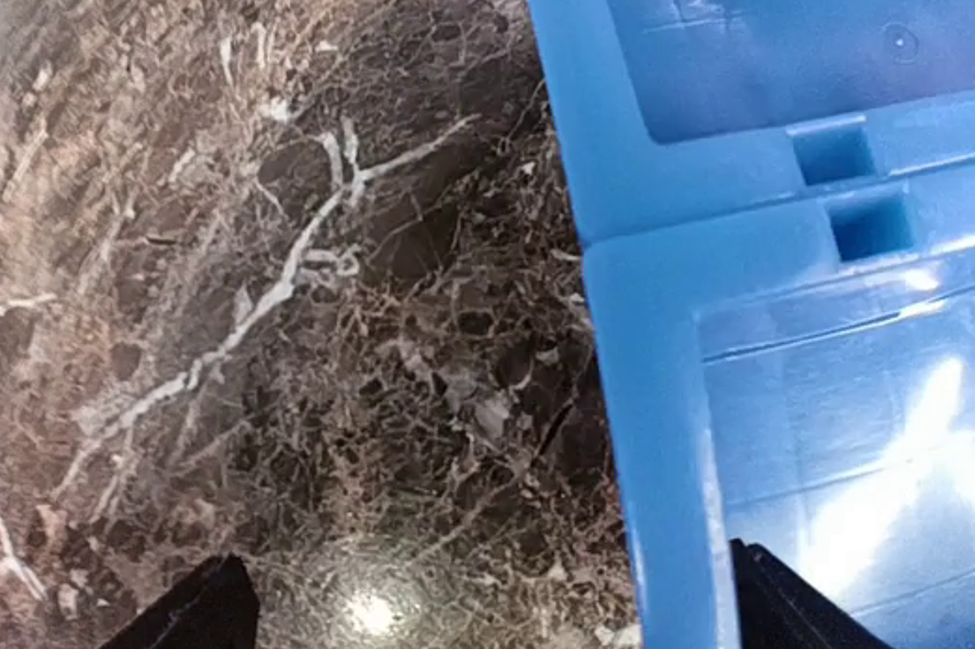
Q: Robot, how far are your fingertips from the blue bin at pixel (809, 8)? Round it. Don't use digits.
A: Twenty-one centimetres
